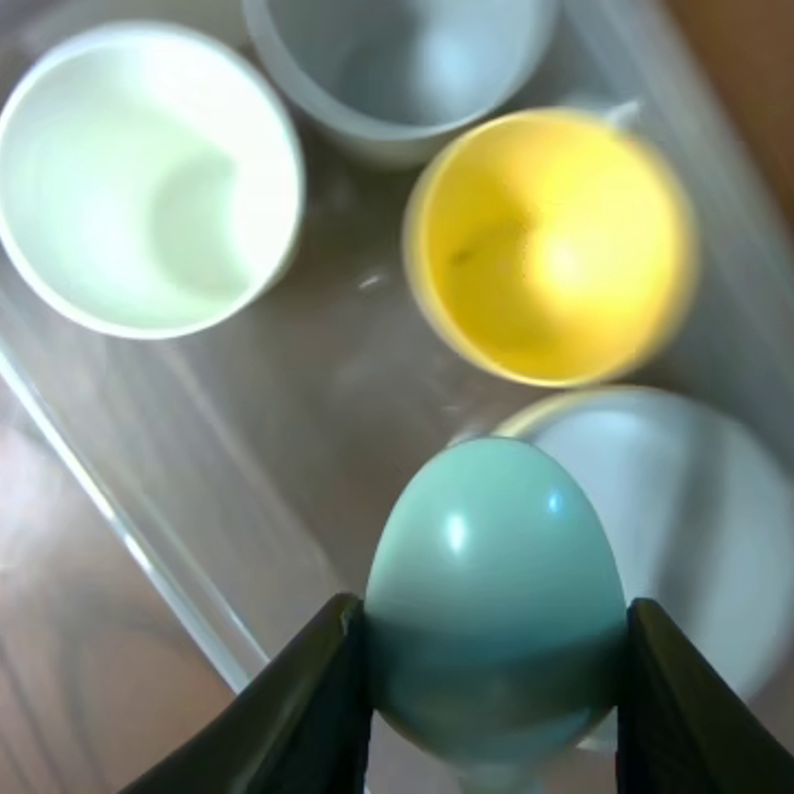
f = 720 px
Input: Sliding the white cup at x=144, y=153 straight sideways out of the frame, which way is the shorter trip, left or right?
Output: left
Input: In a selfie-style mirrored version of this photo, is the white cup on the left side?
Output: no
